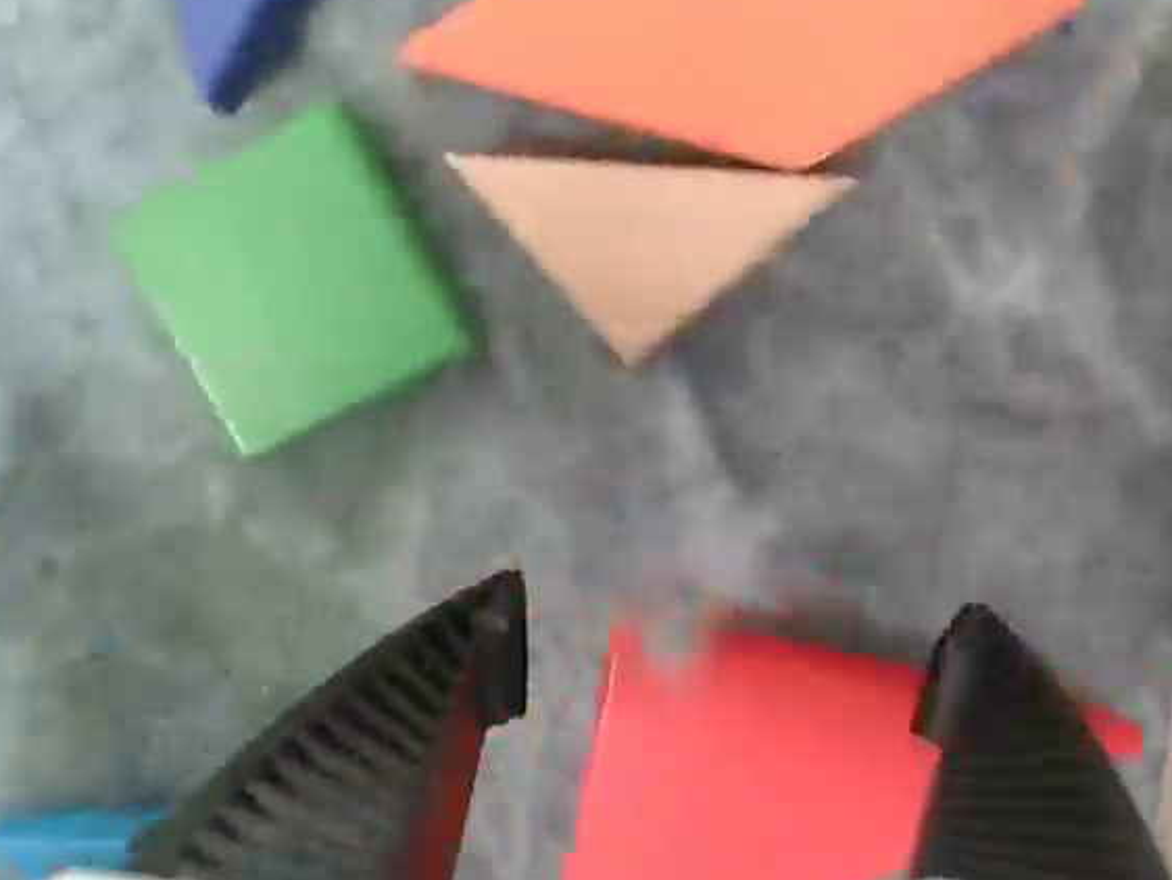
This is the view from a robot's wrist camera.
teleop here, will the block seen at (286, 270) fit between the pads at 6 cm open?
Yes.
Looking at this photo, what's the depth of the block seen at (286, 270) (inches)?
4.6 in.
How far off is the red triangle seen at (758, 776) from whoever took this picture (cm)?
13.4 cm.
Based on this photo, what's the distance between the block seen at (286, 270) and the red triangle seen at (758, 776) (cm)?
9.4 cm.
